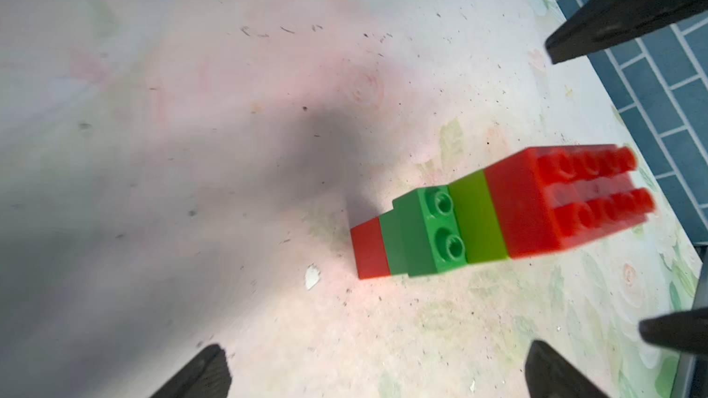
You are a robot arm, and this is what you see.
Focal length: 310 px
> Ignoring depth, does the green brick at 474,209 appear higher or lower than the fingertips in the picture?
The green brick at 474,209 is higher in the picture.
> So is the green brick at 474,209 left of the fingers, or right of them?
That's right.
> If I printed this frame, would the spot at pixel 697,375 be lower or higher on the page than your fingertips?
In the frame, the spot at pixel 697,375 appears lower than the fingertips.
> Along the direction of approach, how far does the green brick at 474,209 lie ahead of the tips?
1.2 in ahead.
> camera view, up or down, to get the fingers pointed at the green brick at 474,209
That's a move up.
